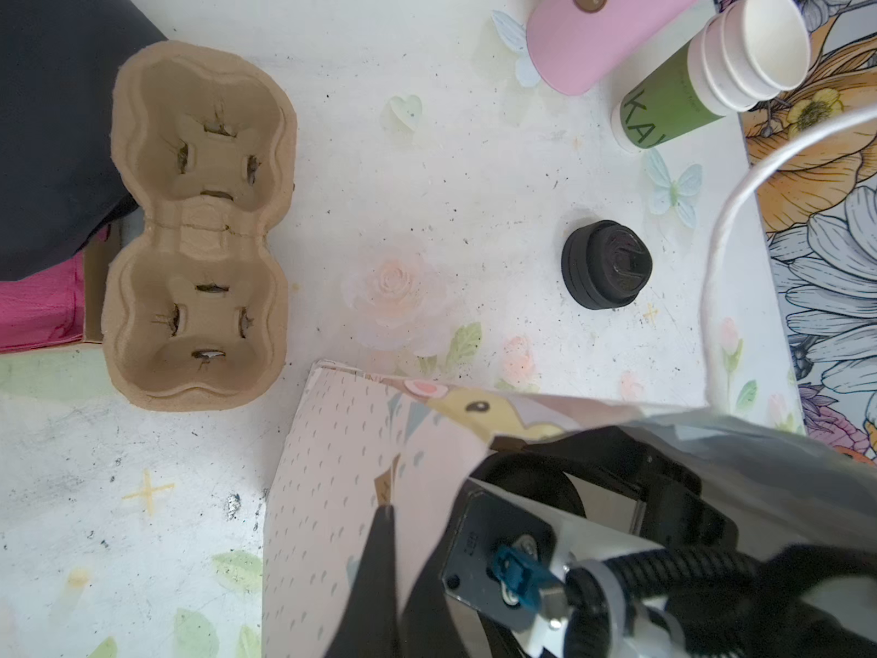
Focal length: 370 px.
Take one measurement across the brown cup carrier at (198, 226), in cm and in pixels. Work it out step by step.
Actual size: about 21.6 cm
Opposite edges: (190, 410), (207, 48)
Apparent size = sqrt((207 - 190)^2 + (410 - 48)^2) = 362 px
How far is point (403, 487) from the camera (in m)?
0.097
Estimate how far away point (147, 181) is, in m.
0.233
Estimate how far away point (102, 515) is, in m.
0.261
